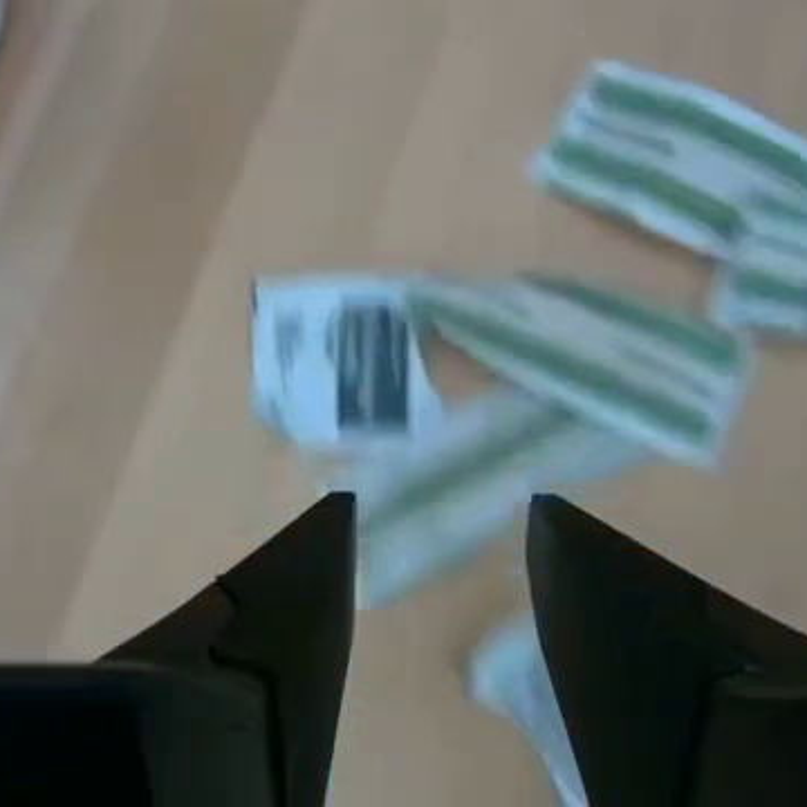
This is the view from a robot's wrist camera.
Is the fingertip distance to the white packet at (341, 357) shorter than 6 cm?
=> No
